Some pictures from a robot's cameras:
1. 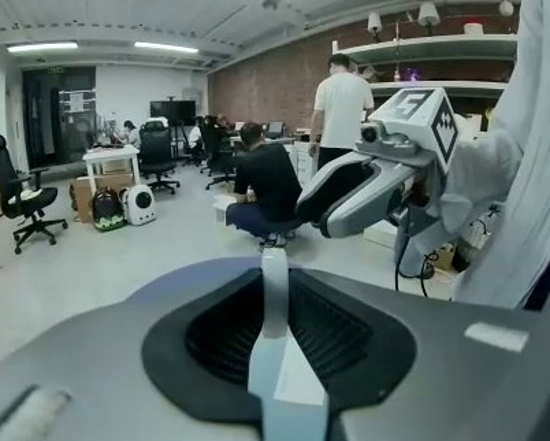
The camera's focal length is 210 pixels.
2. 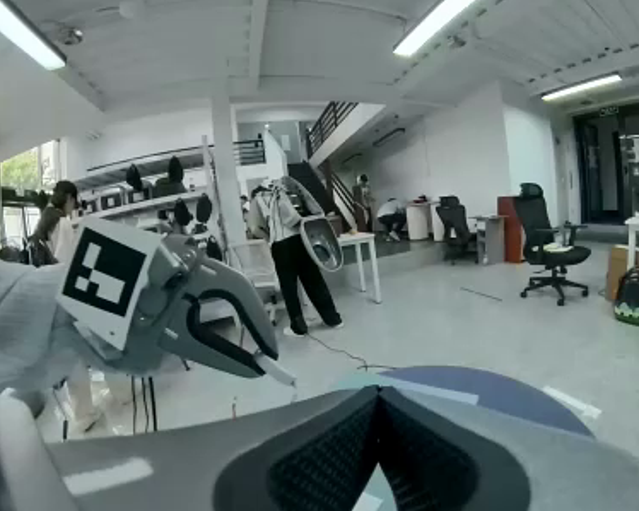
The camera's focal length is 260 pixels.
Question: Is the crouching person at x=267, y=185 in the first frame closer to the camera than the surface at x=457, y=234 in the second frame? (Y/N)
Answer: Y

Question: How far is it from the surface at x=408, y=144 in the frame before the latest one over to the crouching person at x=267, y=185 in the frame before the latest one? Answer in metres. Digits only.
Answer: 1.33

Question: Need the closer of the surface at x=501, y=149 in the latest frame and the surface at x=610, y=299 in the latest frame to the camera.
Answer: surface at x=610, y=299 in the latest frame

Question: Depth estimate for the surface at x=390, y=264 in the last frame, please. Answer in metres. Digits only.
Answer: 3.65

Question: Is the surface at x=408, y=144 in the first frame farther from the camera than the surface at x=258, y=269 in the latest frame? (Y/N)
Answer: N

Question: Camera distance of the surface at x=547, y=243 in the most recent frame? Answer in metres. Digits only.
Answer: 1.82

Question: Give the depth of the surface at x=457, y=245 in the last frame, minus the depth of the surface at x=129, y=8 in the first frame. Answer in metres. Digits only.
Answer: 1.91

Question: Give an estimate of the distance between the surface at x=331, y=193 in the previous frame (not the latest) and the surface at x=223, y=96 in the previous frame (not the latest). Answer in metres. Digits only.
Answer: 5.28

